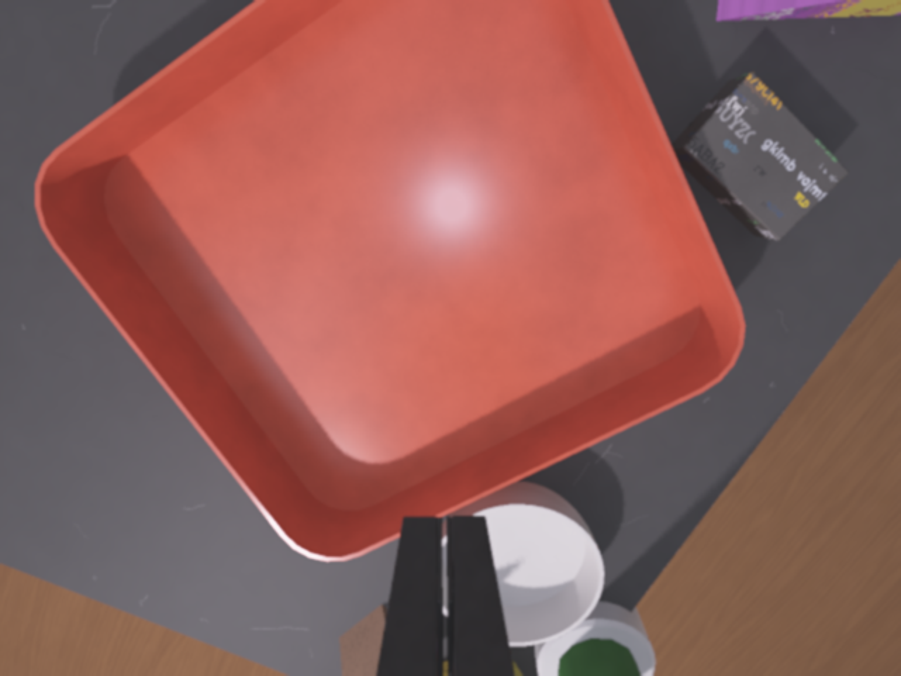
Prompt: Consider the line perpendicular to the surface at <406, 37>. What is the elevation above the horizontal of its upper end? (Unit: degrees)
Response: 90 deg.

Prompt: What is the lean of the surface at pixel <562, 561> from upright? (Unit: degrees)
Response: 90 deg.

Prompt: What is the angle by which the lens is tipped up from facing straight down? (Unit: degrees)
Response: 17 deg.

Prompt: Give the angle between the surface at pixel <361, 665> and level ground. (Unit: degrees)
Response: 65 deg.

